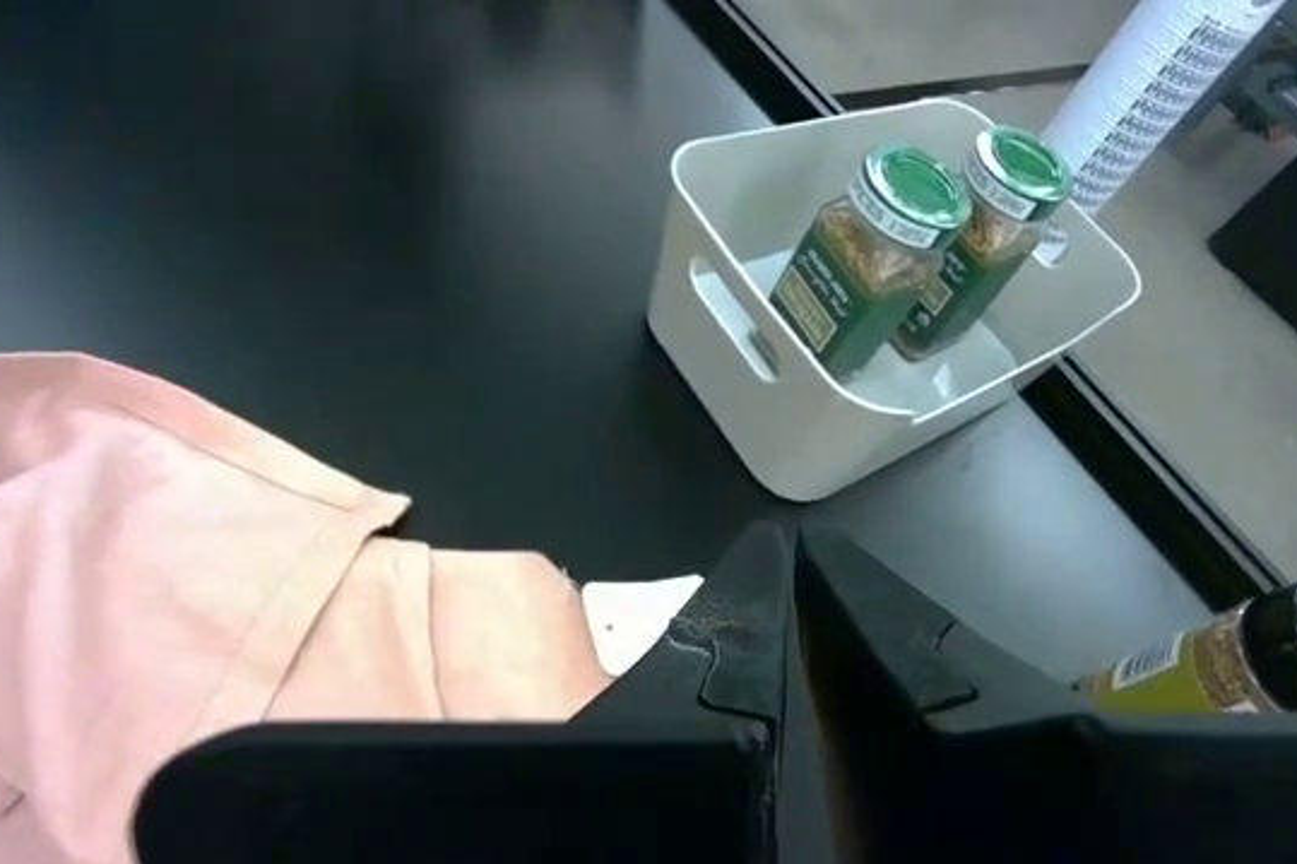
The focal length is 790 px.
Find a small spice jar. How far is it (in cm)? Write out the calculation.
Pixel: (865, 263)
Opposite edges: (816, 219), (920, 293)
Apparent span = √((920 - 816)² + (293 - 219)²) = 128 px
Physical span ≈ 5.0 cm
Distance from the camera = focal length × physical span / apparent span = 790 × 5.0 / 128 = 30.9 cm
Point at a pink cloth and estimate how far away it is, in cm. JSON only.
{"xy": [191, 600], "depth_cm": 22.0}
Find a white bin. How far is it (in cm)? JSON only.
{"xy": [816, 432], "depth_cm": 28.2}
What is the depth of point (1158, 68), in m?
1.183
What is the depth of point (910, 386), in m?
0.382
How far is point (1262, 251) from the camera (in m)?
2.237
